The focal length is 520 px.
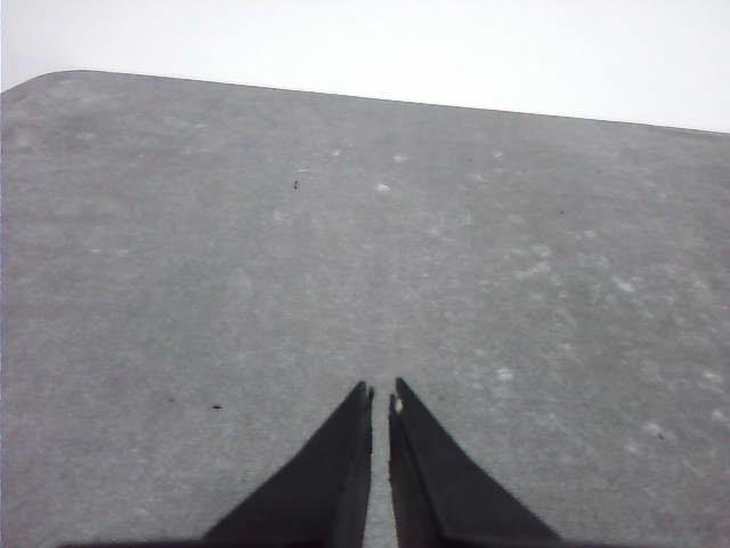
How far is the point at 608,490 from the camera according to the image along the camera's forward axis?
0.237m

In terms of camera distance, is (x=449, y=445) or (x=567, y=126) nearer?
(x=449, y=445)

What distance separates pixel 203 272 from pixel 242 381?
0.103m

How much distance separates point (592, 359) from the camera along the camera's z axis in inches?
12.16

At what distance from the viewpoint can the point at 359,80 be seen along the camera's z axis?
2.254 feet

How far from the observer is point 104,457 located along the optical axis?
22.5cm

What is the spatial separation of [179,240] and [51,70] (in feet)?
1.571

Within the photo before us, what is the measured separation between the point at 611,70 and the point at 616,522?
624mm

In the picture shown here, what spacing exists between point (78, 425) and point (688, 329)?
1.171 ft

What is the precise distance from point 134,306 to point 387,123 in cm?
40.4

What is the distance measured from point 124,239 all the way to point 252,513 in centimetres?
33.6

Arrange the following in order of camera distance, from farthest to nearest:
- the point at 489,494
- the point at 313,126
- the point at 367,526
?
the point at 313,126, the point at 367,526, the point at 489,494

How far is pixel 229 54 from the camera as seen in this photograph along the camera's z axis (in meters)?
0.666

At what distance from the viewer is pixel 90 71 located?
67.2cm

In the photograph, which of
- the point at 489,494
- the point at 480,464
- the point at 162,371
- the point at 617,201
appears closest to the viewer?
the point at 489,494

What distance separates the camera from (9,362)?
0.262m

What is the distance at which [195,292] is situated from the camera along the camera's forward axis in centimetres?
32.2

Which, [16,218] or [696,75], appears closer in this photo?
[16,218]

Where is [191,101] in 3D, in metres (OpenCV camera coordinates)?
(-0.223, -0.203, 0.615)

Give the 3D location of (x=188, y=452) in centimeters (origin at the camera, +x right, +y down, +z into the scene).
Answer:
(-8.5, 7.9, 23.1)

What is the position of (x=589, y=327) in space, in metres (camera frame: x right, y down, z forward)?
(0.135, 0.035, 0.335)

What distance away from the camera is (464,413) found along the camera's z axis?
0.866 feet

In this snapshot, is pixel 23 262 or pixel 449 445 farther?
pixel 23 262
